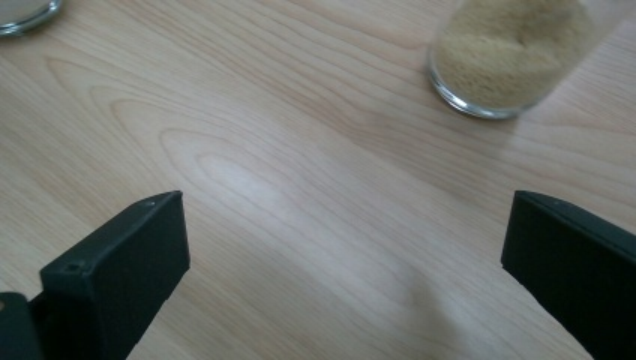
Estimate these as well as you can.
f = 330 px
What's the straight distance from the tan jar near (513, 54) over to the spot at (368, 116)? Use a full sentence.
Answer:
A straight line from the tan jar near (513, 54) to the spot at (368, 116) would be 6.3 centimetres long.
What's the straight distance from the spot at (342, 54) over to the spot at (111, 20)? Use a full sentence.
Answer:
A straight line from the spot at (342, 54) to the spot at (111, 20) would be 12.6 centimetres long.
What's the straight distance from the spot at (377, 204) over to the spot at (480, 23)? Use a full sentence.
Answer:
A straight line from the spot at (377, 204) to the spot at (480, 23) would be 8.9 centimetres long.
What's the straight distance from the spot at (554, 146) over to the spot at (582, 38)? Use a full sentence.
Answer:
A straight line from the spot at (554, 146) to the spot at (582, 38) would be 5.0 centimetres long.
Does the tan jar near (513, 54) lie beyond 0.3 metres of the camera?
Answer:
No
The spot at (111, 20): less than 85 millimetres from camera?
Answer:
No
